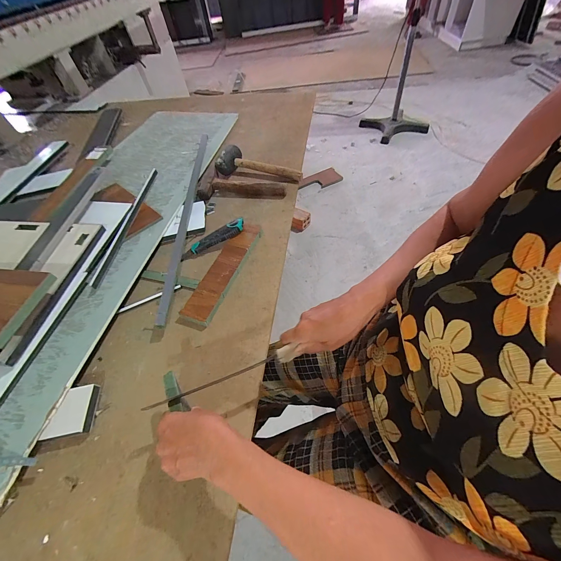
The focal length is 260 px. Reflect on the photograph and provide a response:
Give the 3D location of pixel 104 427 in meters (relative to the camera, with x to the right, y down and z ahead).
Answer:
(-0.268, 0.224, 0.400)

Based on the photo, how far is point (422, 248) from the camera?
1.181ft

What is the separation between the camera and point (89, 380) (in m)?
0.45

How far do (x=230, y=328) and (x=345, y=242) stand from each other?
0.97 meters

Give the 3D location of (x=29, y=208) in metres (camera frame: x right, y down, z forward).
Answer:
(-0.668, -0.192, 0.697)

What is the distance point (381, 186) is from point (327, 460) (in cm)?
146.9

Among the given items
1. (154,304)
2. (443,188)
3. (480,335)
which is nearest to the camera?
(480,335)

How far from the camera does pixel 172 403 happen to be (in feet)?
1.15

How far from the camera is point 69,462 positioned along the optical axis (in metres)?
0.38

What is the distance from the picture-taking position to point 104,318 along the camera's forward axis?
485 mm

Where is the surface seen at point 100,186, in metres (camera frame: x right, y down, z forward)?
(-0.491, -0.256, 0.715)

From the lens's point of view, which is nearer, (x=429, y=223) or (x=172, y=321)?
(x=429, y=223)

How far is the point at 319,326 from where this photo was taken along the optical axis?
34.5 centimetres

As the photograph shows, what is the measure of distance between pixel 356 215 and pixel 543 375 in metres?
1.35

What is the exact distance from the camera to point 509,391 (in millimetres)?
180

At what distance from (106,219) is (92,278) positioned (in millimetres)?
156

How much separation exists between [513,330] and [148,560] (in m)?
0.46

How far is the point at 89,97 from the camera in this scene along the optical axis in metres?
1.20

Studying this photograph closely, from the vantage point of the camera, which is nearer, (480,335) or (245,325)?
(480,335)

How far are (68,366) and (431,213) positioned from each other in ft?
5.04

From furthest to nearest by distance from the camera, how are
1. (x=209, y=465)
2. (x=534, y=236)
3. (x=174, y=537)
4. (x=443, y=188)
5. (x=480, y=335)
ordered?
(x=443, y=188) > (x=174, y=537) > (x=209, y=465) > (x=480, y=335) > (x=534, y=236)

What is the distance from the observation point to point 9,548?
325mm

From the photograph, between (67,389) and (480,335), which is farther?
(67,389)
